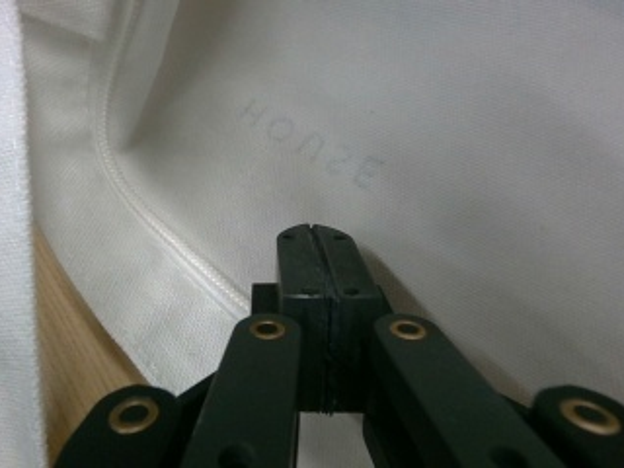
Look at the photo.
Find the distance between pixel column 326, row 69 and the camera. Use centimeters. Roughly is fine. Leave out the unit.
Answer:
13
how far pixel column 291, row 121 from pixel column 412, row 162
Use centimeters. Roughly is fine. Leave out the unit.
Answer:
4
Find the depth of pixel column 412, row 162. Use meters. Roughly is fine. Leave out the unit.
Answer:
0.11
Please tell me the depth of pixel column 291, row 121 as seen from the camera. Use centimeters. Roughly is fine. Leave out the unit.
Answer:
13
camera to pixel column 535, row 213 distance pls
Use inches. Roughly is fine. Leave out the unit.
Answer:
5
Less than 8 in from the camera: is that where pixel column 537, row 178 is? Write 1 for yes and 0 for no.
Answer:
1
